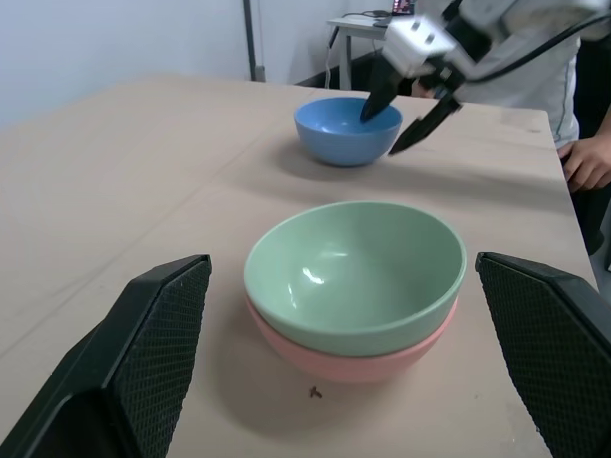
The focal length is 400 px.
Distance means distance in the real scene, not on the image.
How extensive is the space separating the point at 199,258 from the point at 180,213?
346 millimetres

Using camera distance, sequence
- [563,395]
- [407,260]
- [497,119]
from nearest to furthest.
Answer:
[563,395], [407,260], [497,119]

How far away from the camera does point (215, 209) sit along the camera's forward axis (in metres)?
0.43

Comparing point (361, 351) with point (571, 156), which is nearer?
point (361, 351)

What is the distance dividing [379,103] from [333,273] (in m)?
0.21

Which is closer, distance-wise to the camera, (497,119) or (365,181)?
(365,181)

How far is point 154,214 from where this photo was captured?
425 millimetres

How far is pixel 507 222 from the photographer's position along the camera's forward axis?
0.40 meters

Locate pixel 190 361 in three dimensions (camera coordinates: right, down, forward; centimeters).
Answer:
(-2.5, 2.9, 8.6)

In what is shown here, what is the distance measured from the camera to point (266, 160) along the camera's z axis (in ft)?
1.73

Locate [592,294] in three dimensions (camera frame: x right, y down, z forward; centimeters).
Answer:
(5.2, 1.2, 7.0)

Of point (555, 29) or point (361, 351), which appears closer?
point (361, 351)

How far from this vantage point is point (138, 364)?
2.43 inches

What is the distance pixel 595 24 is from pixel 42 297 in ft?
1.67

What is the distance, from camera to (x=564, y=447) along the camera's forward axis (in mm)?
68

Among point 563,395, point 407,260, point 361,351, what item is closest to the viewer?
point 563,395

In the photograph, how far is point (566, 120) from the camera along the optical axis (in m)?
0.85

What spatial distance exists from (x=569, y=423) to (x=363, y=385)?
7.71 inches

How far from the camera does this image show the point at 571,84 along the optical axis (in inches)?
32.40

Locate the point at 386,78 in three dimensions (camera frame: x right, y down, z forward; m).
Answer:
(0.080, -0.148, 0.387)

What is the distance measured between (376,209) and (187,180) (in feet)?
0.90

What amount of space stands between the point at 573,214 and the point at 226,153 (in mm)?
428

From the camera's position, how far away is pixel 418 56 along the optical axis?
0.34 meters
